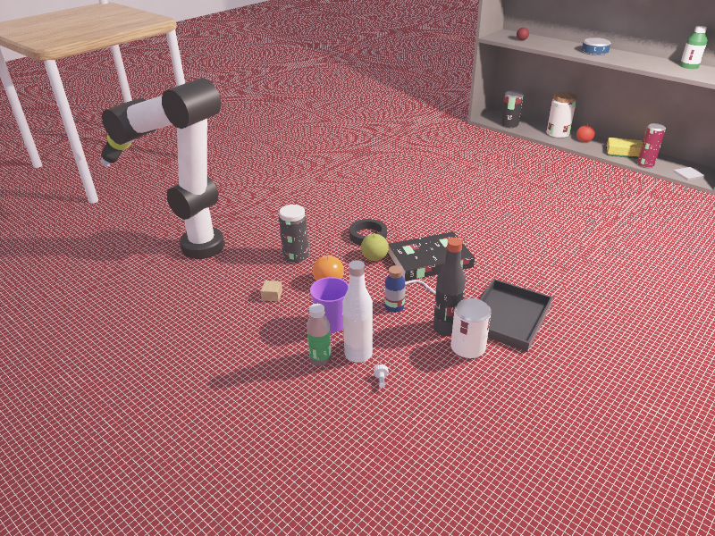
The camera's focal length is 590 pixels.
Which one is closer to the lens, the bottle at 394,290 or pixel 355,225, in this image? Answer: the bottle at 394,290
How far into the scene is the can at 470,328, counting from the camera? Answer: 1.20 m
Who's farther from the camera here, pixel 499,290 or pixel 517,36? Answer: pixel 517,36
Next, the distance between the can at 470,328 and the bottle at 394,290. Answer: 0.21 m
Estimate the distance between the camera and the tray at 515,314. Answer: 1.36 m
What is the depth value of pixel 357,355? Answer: 1.23 m
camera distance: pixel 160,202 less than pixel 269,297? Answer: no
